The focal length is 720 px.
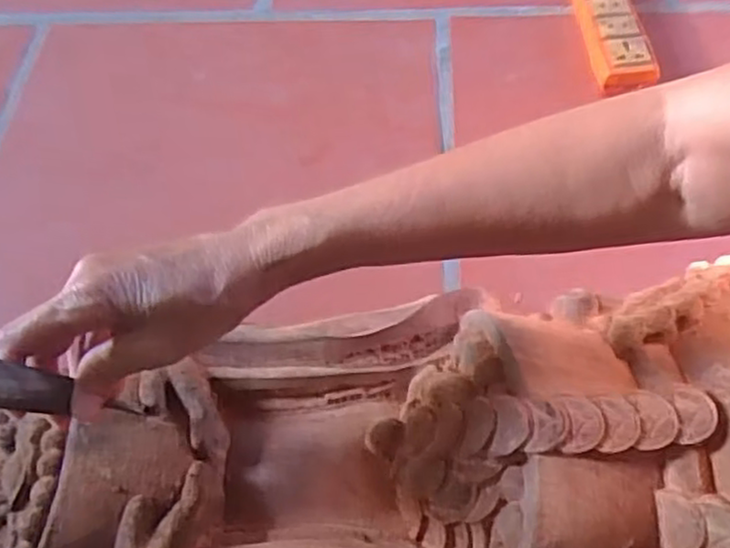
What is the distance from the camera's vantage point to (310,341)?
48.1 cm

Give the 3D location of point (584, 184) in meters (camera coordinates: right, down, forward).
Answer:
(0.106, -0.043, 0.349)

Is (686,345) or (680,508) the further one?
(686,345)

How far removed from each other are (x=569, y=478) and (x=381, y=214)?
0.571 feet

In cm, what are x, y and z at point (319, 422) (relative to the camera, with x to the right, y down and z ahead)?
(-3.0, 9.7, 47.2)

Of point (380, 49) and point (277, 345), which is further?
point (380, 49)

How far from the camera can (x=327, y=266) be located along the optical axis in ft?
1.22

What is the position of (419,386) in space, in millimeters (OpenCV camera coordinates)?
(35, 72, 462)

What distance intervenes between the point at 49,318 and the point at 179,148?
535 mm

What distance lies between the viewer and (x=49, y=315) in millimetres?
336

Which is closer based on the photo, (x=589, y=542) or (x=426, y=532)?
(x=589, y=542)

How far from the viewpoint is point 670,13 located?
35.69 inches

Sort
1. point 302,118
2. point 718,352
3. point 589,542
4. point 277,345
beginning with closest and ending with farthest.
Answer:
point 589,542 → point 718,352 → point 277,345 → point 302,118

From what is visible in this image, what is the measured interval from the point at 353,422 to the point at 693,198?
246mm

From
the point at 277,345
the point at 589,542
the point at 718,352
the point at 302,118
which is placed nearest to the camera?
the point at 589,542

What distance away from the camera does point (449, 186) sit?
1.177 ft

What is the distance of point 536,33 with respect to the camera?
0.91 meters

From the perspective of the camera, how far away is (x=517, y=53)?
34.92 inches

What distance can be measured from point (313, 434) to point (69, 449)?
14.6cm

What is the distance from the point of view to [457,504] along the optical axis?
414mm

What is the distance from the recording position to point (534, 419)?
15.67 inches

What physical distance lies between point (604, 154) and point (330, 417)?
0.791ft

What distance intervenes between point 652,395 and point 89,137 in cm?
67.7
